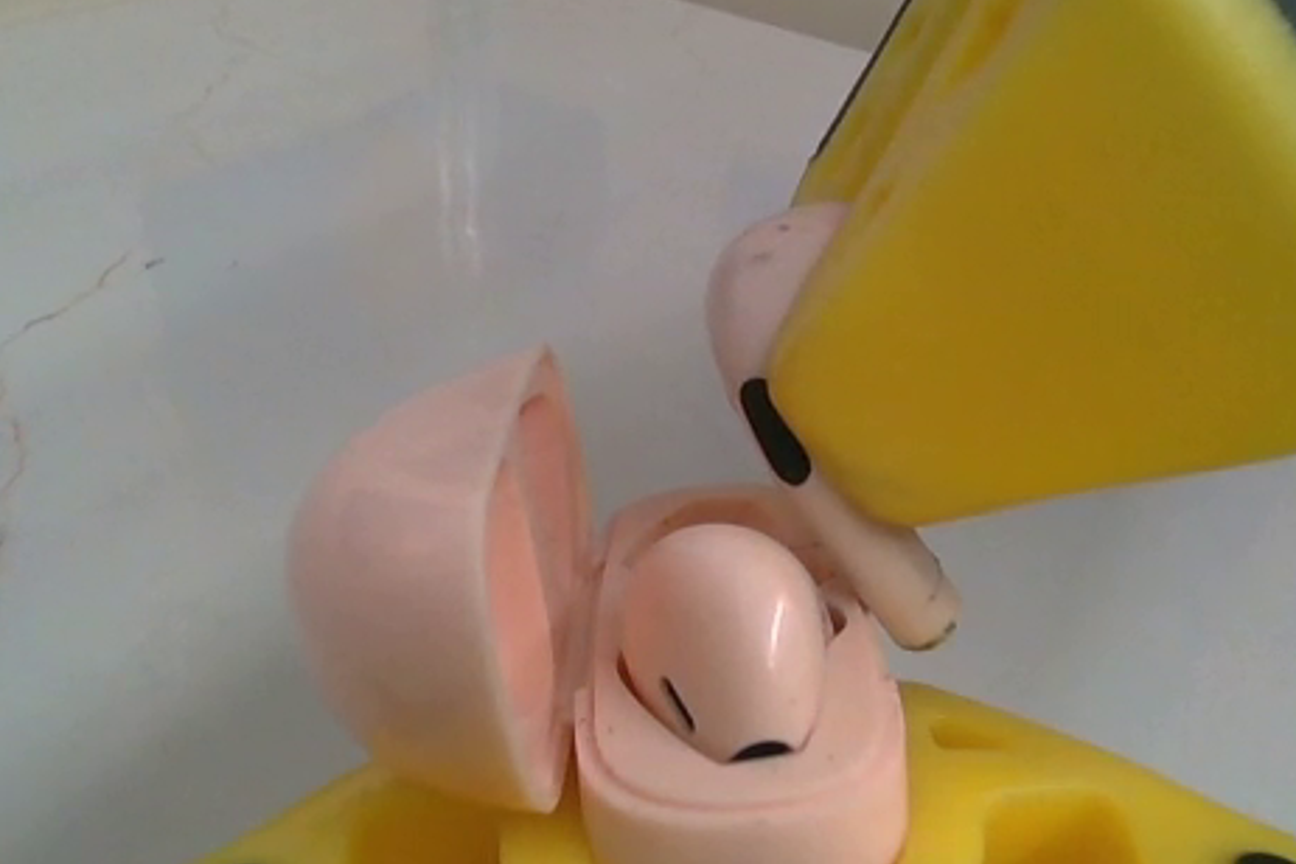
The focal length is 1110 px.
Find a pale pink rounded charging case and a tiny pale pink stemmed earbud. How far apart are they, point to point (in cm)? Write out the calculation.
Pale pink rounded charging case: at (455, 582), depth: about 6.1 cm
Tiny pale pink stemmed earbud: at (722, 615), depth: about 6.6 cm
Gap across the image: about 1.5 cm
Depth gap = 6.6 - 6.1 = 0.5 cm
Total distance = sqrt(gap across the image^2 + depth gap^2) = sqrt(1.5^2 + 0.5^2) = 1.6 cm
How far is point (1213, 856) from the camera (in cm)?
6.3
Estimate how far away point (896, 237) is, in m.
0.07
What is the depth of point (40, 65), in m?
0.48
